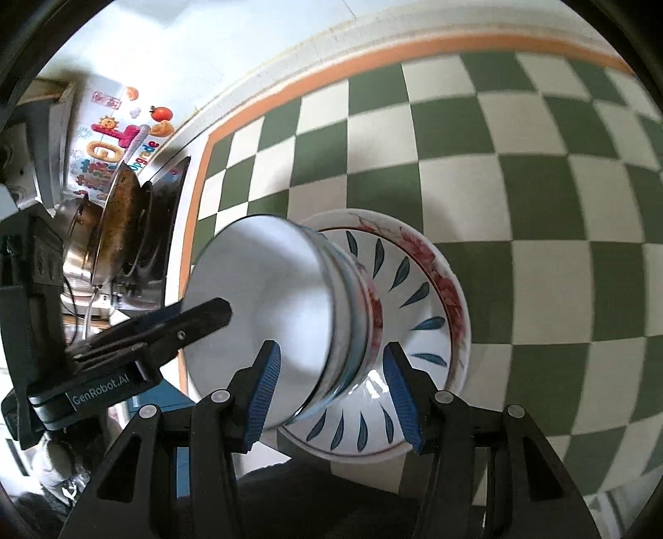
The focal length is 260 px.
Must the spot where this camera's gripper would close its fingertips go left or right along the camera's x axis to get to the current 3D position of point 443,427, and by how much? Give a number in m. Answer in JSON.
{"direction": "right", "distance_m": 0.032}

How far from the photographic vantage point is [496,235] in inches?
6.49

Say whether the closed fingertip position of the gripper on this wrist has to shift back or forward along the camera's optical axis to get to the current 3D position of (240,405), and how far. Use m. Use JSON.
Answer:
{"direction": "back", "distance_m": 0.060}

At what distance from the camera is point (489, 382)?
155mm

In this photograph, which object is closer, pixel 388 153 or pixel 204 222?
pixel 388 153

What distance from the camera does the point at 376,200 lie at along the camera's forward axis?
0.729ft

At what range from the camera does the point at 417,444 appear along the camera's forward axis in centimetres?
6.3

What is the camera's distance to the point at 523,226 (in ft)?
0.500

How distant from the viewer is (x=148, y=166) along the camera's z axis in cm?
58.4

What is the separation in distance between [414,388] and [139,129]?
2.438 feet

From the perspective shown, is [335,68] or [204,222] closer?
[335,68]

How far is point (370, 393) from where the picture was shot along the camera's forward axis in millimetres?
182

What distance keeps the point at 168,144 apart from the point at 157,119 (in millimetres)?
94

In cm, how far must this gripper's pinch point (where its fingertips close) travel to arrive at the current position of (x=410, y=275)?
7.6

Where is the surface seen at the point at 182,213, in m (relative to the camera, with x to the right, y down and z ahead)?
(-0.296, -0.140, 0.441)

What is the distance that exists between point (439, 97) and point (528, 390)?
28.0 centimetres

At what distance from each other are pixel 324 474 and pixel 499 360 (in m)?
0.204

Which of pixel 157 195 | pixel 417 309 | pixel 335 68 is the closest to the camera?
pixel 417 309

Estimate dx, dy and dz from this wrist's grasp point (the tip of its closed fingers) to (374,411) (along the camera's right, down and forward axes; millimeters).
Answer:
(33, 61, 47)

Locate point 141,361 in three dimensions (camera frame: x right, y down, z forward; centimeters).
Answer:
(-10.3, 4.3, 10.6)

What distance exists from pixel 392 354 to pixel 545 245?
155 mm

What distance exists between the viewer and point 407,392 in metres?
0.080

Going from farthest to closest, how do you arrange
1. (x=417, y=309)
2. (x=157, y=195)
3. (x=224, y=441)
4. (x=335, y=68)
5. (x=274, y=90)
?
(x=157, y=195) > (x=274, y=90) > (x=335, y=68) > (x=417, y=309) > (x=224, y=441)

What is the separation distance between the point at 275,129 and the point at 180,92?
0.894 ft

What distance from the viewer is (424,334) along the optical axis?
15.9 centimetres

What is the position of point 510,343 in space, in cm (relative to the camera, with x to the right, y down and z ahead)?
(13.4, 4.5, 15.1)

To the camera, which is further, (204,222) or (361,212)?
(204,222)
